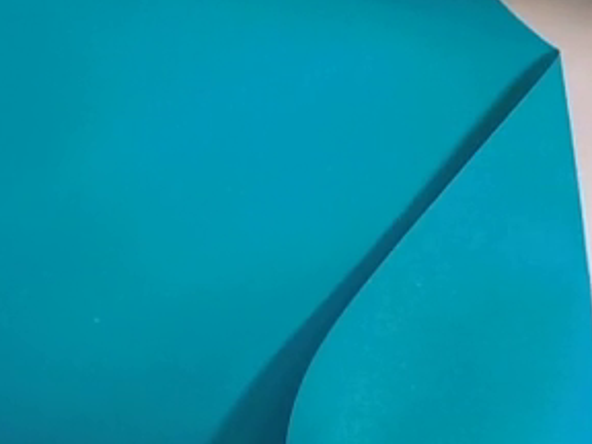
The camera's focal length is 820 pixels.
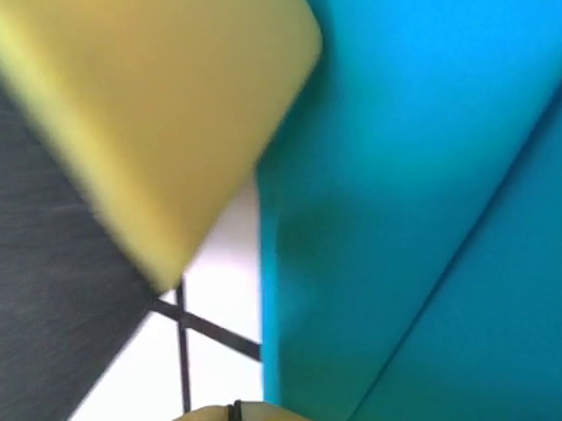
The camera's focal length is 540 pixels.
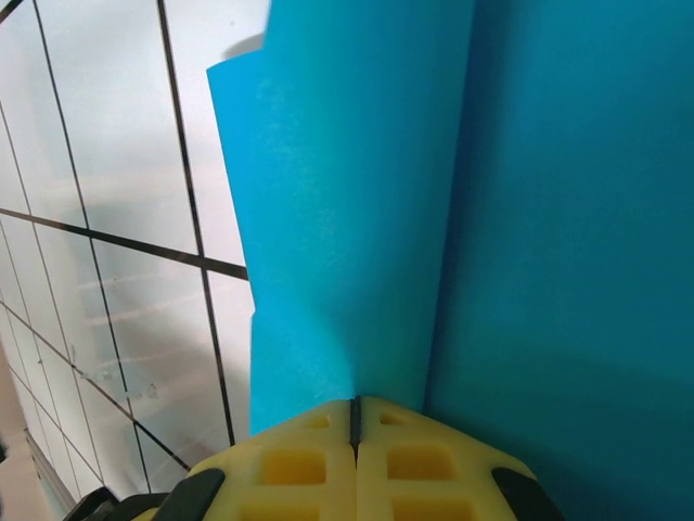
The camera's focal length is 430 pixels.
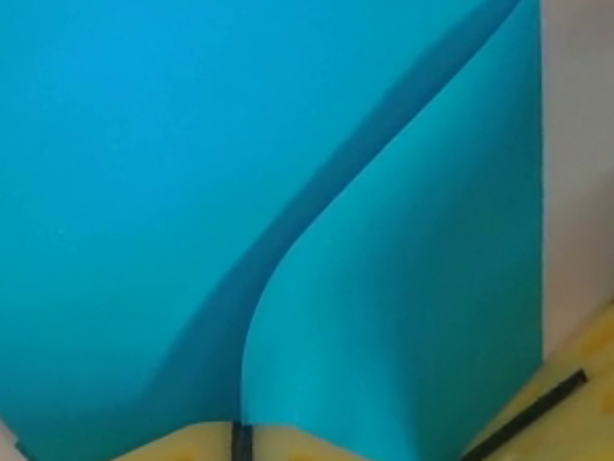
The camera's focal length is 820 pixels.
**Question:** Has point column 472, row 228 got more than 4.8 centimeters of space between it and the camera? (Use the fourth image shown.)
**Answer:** yes

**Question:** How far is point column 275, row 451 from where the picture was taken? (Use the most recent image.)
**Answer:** approx. 8.5 centimeters

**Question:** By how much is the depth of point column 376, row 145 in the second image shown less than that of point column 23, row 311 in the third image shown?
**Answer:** 28.6 centimeters

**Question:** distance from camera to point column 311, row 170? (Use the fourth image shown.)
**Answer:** approx. 10.9 centimeters

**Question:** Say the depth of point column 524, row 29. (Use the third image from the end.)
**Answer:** approx. 6.2 centimeters

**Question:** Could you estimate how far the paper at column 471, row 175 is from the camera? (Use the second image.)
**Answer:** approx. 6.9 centimeters

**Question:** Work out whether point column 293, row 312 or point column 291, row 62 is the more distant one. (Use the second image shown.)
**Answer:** point column 293, row 312

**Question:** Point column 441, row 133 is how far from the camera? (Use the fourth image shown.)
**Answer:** approx. 11.6 centimeters

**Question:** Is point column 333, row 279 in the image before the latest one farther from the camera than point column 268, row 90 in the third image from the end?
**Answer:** yes

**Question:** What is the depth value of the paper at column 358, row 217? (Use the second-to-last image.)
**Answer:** approx. 8.0 centimeters

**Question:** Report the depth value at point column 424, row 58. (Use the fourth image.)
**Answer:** approx. 11.9 centimeters

